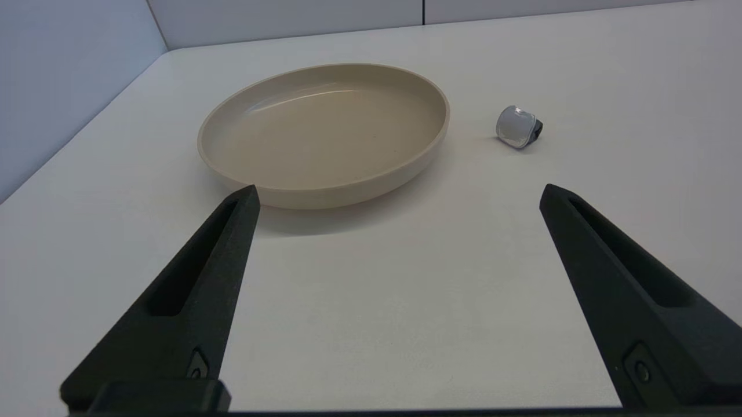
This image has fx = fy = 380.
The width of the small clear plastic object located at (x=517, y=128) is 3.6 cm.
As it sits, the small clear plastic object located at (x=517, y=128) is 2.7 cm tall.
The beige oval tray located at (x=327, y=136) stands 3.4 cm high.
